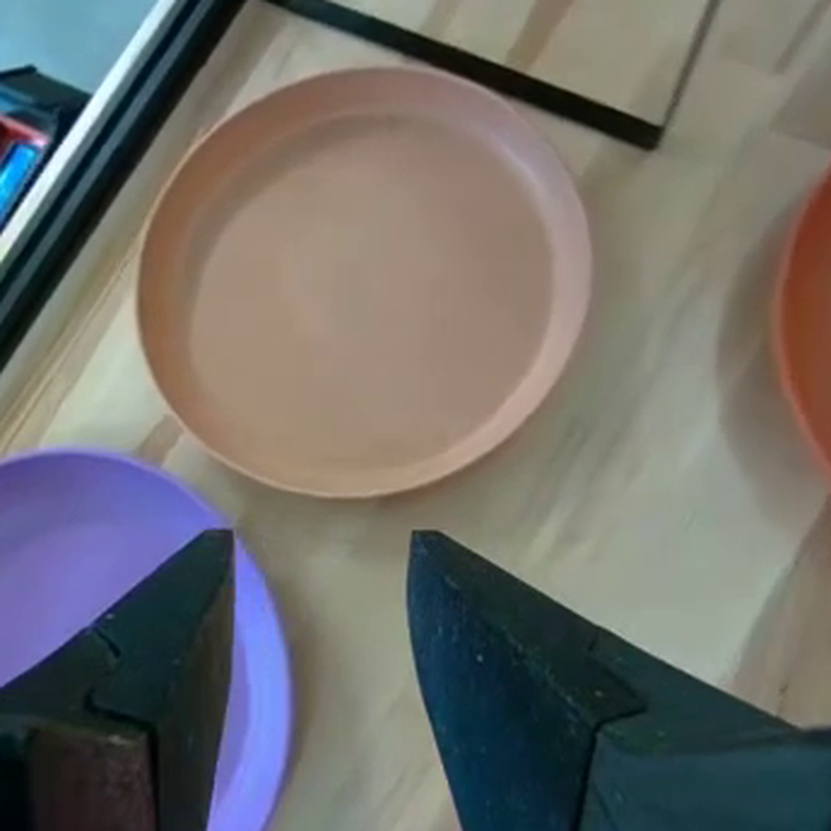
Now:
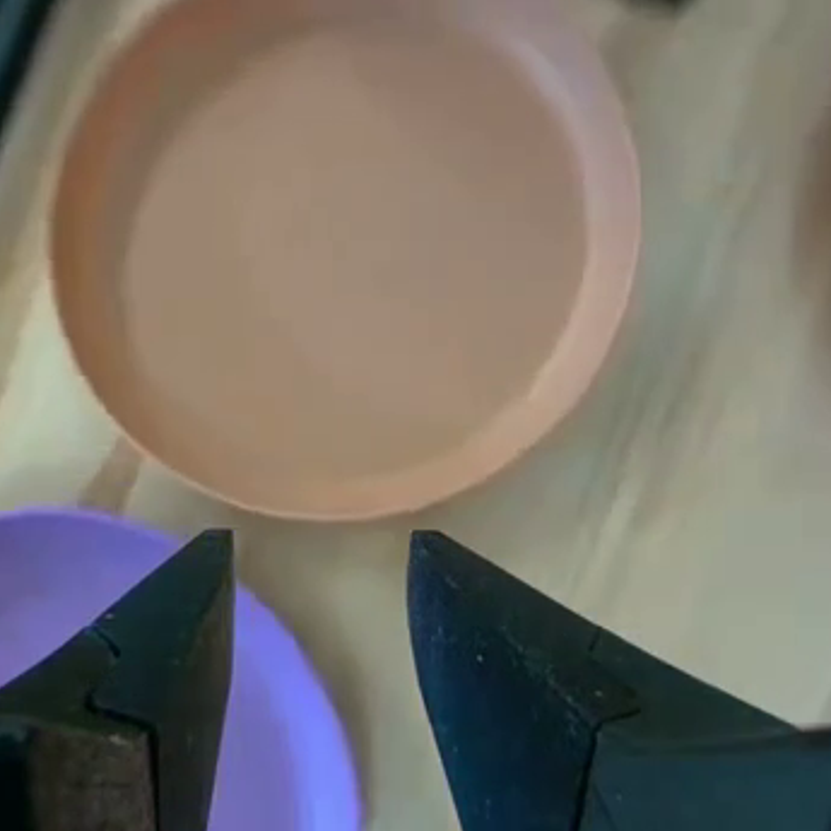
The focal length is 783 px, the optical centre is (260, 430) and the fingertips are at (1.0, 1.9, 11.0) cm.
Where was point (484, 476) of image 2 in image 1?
[441, 475]
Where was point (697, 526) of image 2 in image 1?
[614, 547]
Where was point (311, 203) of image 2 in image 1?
[347, 262]
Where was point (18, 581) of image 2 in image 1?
[69, 506]
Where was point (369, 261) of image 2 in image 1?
[383, 308]
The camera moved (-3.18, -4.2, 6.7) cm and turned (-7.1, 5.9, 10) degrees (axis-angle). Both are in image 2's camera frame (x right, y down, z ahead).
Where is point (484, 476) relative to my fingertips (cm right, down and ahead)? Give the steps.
In image 1: (441, 475)
Lens distortion: small
Without the rotation = (441, 475) rotated by (7.1, -5.9, -10) degrees = (355, 354)
Shift in x = 355 − 484 = -129 px
Pixels from centre = 355 − 260 = 95 px
Depth = (focal length × move right − pixels from centre × move ahead) / shift = (783 × (-3.18) − 95 × 6.7) / (-129) = (-2489.94 − 636.5) / (-129) = -3126.44 / (-129) = 24.2 cm
Right of the camera = (x − centre x) × depth / focal length = (484 − 260) × 24.2 / 783 = 6.9 cm
Down from the camera = (y − centre y) × depth / focal length = (476 − 430) × 24.2 / 783 = 1.4 cm
From the fingertips = (right, down, depth) − fingertips = (6.9, 1.4, 24.2) − (1.0, 1.9, 11.0) = (5.9, -0.5, 13.2) cm
Would the fingertips close on that exact spot? no
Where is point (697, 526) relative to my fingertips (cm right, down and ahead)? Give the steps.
In image 1: (614, 547)
Lens distortion: small
Without the rotation = (614, 547) rotated by (7.1, -5.9, -10) degrees = (525, 394)
Shift in x = 525 − 697 = -172 px
Pixels from centre = 525 − 260 = 265 px
Depth = (focal length × move right − pixels from centre × move ahead) / shift = (783 × (-3.18) − 265 × 6.7) / (-172) = (-2489.94 − 1775.5) / (-172) = -4265.44 / (-172) = 24.8 cm
Right of the camera ≈ 14.0 cm
Down from the camera ≈ 3.1 cm
From the fingertips = (right, down, depth) − fingertips = (14.0, 3.1, 24.8) − (1.0, 1.9, 11.0) = (13.0, 1.2, 13.8) cm
Would the fingertips close on that exact spot? no
